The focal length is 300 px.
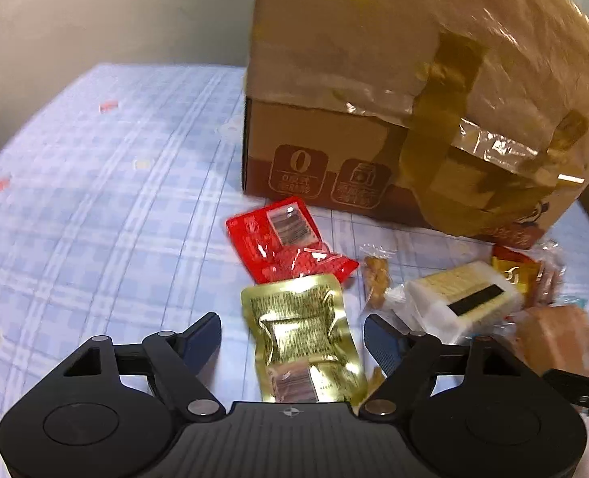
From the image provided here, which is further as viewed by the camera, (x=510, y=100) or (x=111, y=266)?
(x=111, y=266)

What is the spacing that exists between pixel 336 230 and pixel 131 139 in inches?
8.87

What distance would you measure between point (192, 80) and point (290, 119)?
0.913 ft

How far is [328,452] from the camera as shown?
45mm

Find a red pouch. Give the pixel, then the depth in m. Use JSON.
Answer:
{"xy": [282, 240], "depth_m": 0.200}

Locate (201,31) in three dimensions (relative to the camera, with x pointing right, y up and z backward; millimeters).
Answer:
(-373, 822, -913)

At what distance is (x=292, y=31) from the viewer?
12.9 centimetres

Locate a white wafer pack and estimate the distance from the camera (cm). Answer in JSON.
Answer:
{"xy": [455, 297], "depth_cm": 15.6}

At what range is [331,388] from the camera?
0.14 metres

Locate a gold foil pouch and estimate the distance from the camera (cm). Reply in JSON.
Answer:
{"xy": [302, 337], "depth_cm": 16.0}

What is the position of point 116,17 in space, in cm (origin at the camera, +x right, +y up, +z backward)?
(-58.4, 71.9, -62.1)

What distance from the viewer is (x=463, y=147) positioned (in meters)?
0.16

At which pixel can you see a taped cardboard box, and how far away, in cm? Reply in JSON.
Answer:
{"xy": [399, 95], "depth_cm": 15.0}

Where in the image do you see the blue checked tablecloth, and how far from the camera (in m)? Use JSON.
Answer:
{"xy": [96, 216], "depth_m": 0.196}

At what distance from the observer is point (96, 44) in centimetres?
63.8

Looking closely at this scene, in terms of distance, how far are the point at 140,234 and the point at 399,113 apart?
192 mm

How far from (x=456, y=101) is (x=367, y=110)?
0.183 ft

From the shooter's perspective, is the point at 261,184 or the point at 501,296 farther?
the point at 261,184

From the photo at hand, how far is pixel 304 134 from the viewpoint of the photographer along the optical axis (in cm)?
18.2

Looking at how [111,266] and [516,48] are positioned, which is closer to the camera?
[516,48]

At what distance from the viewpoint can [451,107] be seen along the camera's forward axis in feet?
0.48

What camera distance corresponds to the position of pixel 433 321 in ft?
0.48
